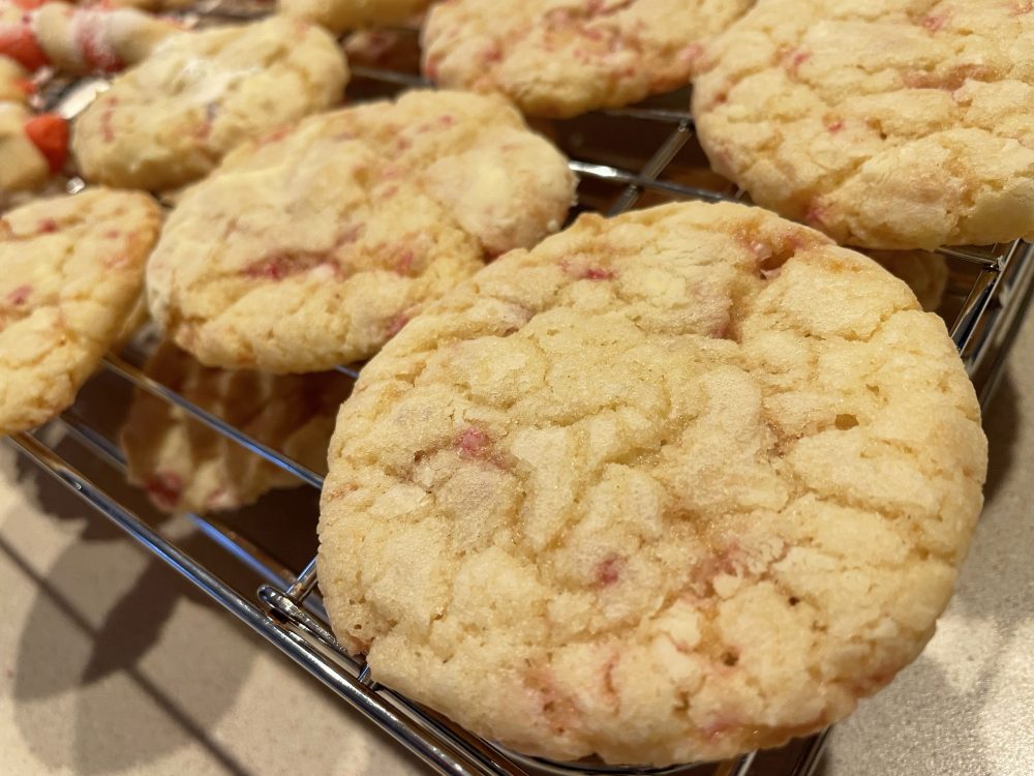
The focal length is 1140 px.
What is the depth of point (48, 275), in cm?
19.0
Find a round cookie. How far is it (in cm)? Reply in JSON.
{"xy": [655, 487], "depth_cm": 13.1}
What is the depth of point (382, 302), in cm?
16.6
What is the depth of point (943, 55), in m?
0.158
